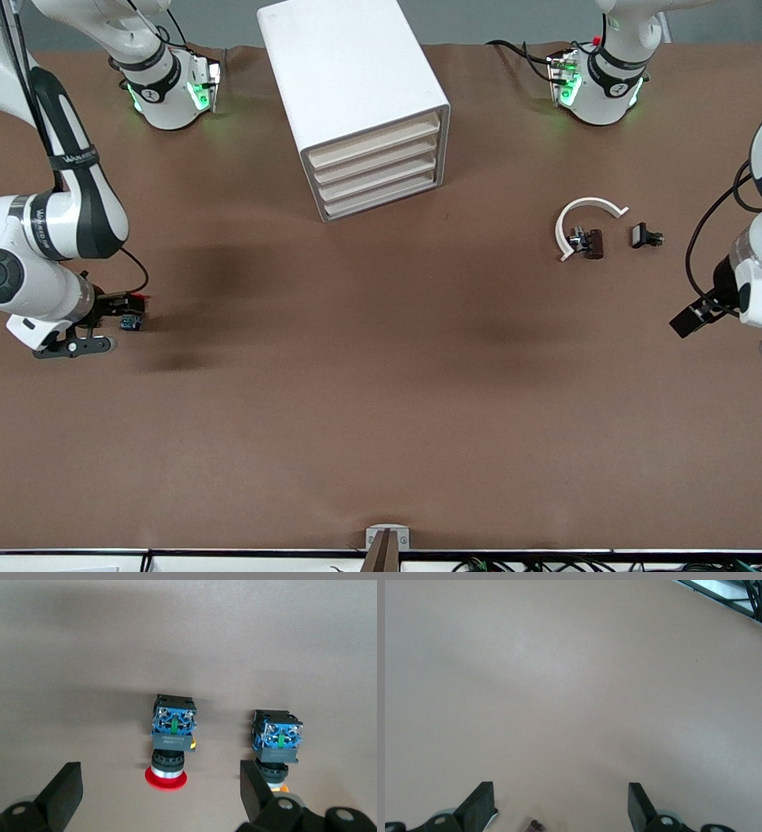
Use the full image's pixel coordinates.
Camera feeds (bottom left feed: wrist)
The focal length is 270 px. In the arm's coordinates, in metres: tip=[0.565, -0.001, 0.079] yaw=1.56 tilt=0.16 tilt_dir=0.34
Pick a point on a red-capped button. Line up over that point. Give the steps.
Red-capped button: pixel (171, 752)
Spot straight below the gripper: (160, 722)
Gap right in the image ≈ 0.008 m
Gap up in the image ≈ -0.030 m
Image right, in the arm's axes = (cos(yaw), sin(yaw)) = (cos(1.56), sin(1.56)) = (0.011, 1.000)
Image up, in the arm's axes = (-sin(yaw), cos(yaw)) = (-1.000, 0.011)
Move = gap right × image right + gap up × image up = 0.008 × (0.011, 1.000) + (-0.030) × (-1.000, 0.011) = (0.030, 0.008) m
Goal = tip + move = (0.565, -0.001) + (0.030, 0.008) = (0.595, 0.007) m
Distance to move = √(0.030² + 0.008²) = 0.031 m
Already lined up (within 0.02 m)? 0.031 ≥ 0.02, so no
